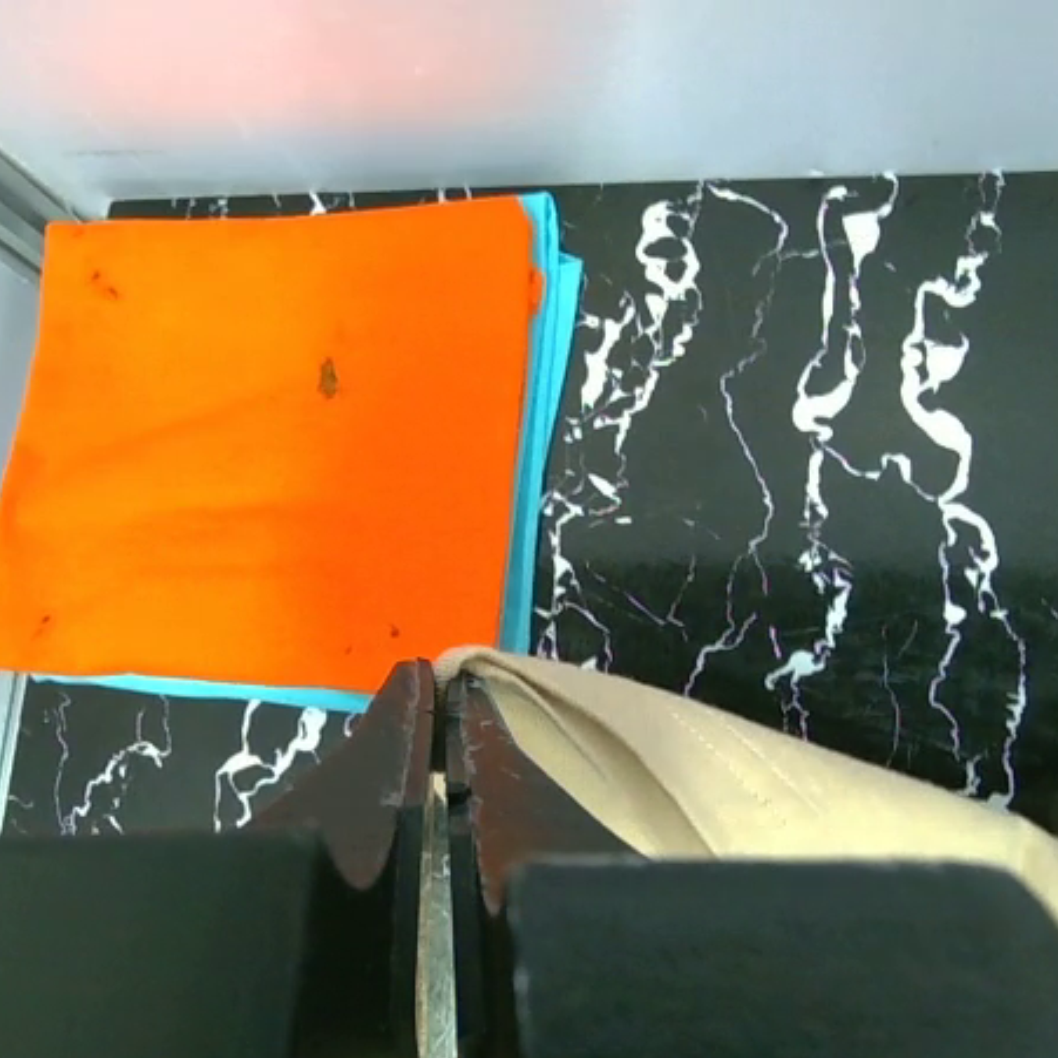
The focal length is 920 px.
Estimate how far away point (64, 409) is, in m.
0.393
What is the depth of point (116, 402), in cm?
39.0
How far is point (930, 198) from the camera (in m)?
0.360
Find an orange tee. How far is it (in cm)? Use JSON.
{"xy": [256, 491], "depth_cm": 36.9}
